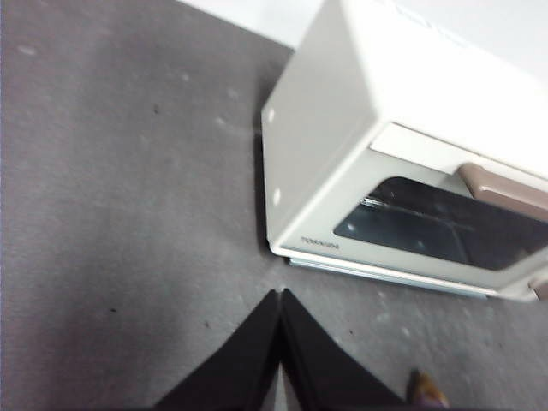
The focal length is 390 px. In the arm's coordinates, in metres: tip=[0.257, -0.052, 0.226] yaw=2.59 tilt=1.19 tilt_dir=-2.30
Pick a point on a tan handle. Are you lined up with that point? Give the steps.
Tan handle: at (490, 187)
Where the gripper would land if lowered straight down: below the picture
Error right in the picture ~ 0.160 m
Error up in the picture ~ 0.134 m
Picture right, in the arm's axes = (cos(yaw), sin(yaw)) = (cos(2.59), sin(2.59)) = (-0.852, 0.524)
Picture up, in the arm's axes = (-sin(yaw), cos(yaw)) = (-0.524, -0.852)
Move = error right * picture right + error up * picture up = 0.160 * (-0.852, 0.524) + 0.134 * (-0.524, -0.852) = (-0.207, -0.030) m
Target = tip + move = (0.257, -0.052) + (-0.207, -0.030) = (0.050, -0.082) m
Length of the move = sqrt((-0.207)**2 + (-0.030)**2) = 0.209 m
Lined up (within 0.02 m)? 0.209 >= 0.02, so no
